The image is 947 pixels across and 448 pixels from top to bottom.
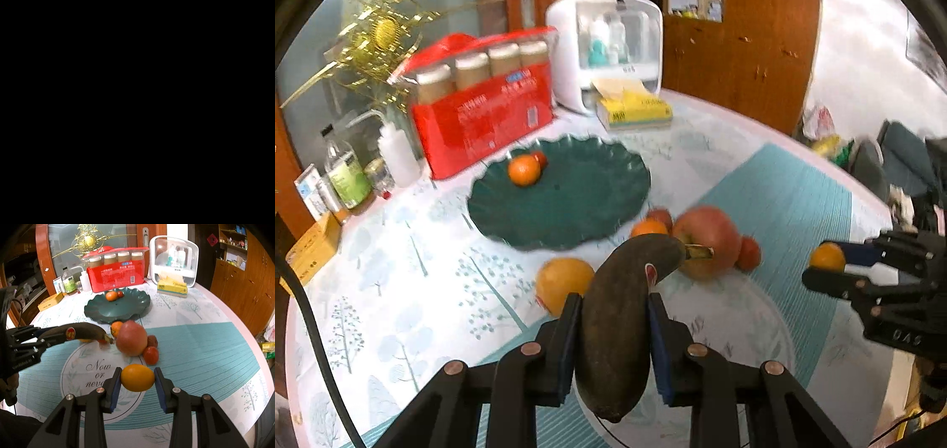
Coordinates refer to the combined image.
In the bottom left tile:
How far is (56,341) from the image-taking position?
0.136 m

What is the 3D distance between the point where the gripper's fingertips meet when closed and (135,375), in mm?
30

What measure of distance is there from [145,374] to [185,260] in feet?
1.954

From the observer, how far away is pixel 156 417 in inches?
5.77

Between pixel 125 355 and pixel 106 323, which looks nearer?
pixel 125 355

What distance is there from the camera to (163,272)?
0.403 m

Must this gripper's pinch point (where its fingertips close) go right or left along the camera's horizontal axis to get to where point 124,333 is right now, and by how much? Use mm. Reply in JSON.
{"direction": "left", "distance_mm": 27}

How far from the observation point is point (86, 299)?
1.454 ft

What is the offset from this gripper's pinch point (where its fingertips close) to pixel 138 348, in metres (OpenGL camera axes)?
(0.000, 0.025, -0.068)

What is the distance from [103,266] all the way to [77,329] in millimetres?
382

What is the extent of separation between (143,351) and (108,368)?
0.273 ft

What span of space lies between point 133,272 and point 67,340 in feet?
1.507

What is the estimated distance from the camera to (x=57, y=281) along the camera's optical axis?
1.577ft

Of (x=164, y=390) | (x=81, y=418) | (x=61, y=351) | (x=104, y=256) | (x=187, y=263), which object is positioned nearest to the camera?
(x=164, y=390)

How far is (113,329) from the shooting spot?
0.242 metres

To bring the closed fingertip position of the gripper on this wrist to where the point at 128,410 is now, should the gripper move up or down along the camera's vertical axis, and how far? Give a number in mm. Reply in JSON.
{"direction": "down", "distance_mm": 83}

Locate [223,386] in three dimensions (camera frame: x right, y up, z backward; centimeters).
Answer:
(19.3, -9.9, -16.3)

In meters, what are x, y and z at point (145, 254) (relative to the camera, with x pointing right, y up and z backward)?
(0.050, 0.545, -0.479)

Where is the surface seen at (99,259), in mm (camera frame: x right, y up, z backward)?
(-174, 375, -345)

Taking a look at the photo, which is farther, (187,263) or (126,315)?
(187,263)

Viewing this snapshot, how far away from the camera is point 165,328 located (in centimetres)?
28.2

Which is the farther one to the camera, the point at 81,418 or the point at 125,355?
the point at 125,355

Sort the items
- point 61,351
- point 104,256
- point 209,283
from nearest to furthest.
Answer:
point 61,351, point 104,256, point 209,283

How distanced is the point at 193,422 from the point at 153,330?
241mm

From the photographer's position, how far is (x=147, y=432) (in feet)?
0.424

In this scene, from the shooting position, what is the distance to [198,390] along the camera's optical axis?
6.66 inches

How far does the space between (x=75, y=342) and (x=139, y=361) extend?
0.194 metres
